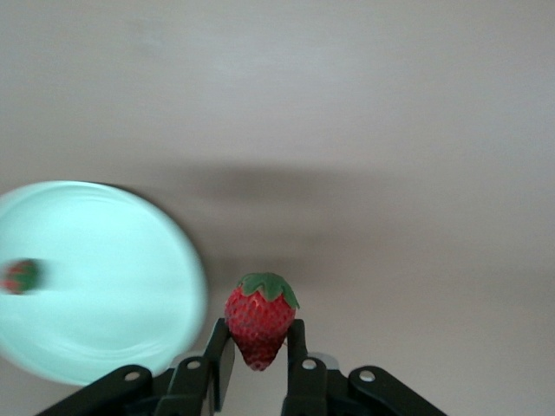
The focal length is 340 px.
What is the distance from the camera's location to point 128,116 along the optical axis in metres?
0.282

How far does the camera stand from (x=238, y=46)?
0.887 ft

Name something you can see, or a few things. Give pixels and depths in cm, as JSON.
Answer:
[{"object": "plate", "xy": [104, 294], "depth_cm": 31.9}]

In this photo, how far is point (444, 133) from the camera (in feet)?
0.962

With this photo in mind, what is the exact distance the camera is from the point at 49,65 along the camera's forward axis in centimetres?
27.0

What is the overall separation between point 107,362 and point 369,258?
27.7 centimetres

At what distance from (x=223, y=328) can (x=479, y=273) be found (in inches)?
11.29

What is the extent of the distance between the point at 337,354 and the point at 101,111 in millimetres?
322

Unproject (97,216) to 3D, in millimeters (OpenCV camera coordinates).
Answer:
(-163, 4, 299)

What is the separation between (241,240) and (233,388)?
0.168 metres

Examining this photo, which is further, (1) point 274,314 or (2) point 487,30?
(2) point 487,30

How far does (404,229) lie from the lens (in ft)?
1.035

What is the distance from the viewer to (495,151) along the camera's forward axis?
0.299 metres

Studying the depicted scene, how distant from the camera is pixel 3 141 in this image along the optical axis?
0.284 metres

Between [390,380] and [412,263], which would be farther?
[412,263]

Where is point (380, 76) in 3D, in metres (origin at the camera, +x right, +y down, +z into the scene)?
(0.084, -0.113, 0.280)

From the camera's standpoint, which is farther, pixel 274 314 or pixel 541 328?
pixel 541 328

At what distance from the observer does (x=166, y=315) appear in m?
0.323
